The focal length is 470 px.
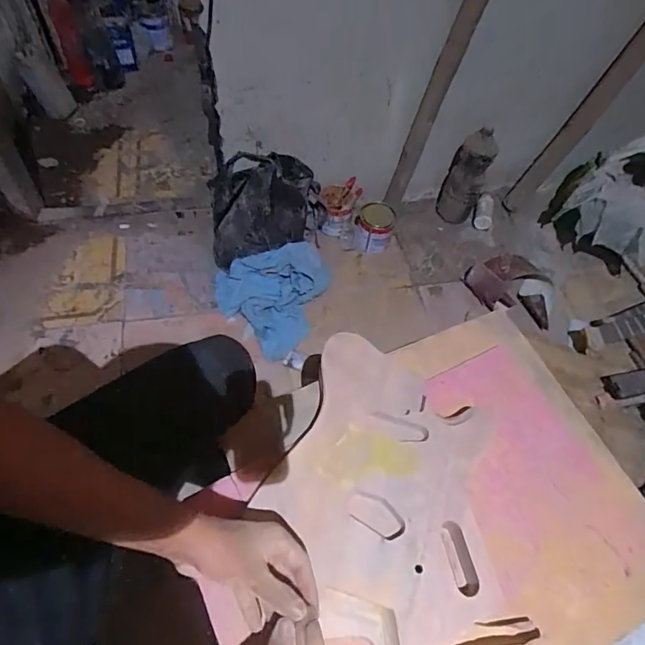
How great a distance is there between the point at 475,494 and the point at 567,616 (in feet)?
0.53

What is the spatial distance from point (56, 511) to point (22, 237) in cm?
115.9

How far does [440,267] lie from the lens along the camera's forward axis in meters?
1.39

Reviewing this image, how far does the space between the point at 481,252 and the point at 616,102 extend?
521 mm

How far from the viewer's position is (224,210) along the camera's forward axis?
3.788 ft

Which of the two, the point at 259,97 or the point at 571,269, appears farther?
the point at 571,269

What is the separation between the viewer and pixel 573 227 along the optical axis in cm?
134.4

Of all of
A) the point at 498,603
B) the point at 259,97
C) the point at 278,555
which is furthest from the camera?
the point at 259,97

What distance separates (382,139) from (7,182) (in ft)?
3.26

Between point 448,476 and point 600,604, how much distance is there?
0.23 m

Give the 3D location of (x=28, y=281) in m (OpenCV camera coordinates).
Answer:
(-0.771, -0.109, 1.225)

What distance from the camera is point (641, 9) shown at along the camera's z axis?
1123mm

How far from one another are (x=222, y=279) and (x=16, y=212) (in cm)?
58.9

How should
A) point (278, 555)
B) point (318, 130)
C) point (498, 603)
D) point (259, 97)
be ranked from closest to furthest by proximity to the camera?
point (278, 555) → point (498, 603) → point (259, 97) → point (318, 130)

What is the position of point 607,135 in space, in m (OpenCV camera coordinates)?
(0.820, -0.541, 1.359)

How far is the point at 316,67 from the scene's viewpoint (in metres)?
1.16

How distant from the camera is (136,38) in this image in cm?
188.0

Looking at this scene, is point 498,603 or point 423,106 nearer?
point 498,603

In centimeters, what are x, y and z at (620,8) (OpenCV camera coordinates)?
(71.2, -75.2, 112.8)

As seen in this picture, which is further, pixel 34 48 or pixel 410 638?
pixel 34 48

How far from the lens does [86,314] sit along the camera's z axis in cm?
119.8

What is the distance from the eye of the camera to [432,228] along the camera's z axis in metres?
1.44

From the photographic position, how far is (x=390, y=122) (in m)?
1.31
